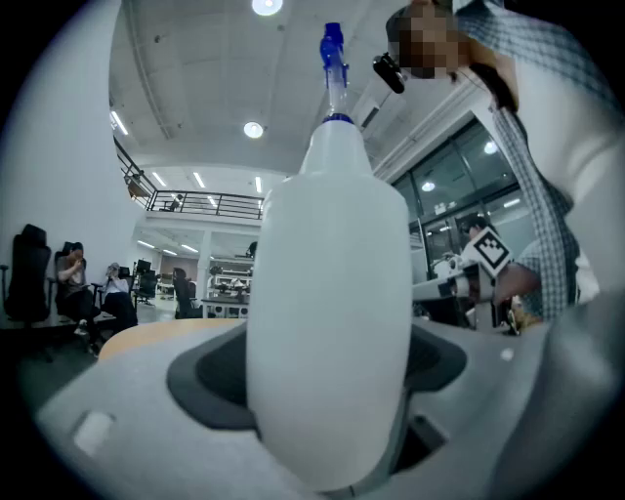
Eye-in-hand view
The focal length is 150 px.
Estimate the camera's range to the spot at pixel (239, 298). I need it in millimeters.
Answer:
1778 millimeters
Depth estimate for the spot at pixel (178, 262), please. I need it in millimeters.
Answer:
5279 millimeters
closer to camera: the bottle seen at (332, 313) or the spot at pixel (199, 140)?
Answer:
The bottle seen at (332, 313)
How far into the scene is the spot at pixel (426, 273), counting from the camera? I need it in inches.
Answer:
131.4 inches
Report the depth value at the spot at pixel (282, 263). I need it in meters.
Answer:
0.073 meters
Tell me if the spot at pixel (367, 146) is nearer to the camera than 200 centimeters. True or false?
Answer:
False
